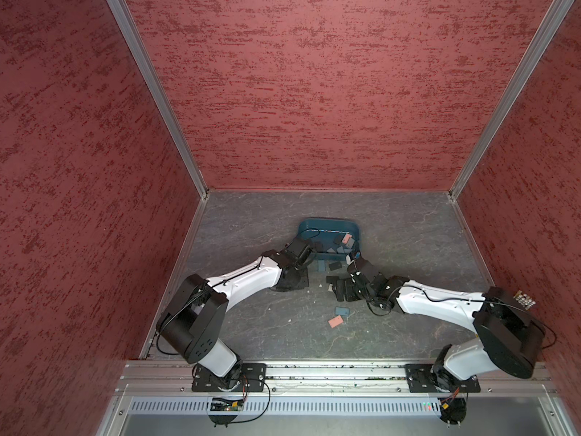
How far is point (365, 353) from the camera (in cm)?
80.2
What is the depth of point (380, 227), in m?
1.11
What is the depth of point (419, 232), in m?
1.09
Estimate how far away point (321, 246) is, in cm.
103.2
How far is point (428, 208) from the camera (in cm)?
117.9
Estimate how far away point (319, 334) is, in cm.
83.6
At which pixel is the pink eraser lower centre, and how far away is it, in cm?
(337, 321), 85.4 cm
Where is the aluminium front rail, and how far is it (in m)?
(282, 377), 0.769 m
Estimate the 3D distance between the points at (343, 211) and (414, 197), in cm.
34.8
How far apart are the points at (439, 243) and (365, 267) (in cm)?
53.2
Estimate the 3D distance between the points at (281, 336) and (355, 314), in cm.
25.0
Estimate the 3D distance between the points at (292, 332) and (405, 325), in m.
0.37
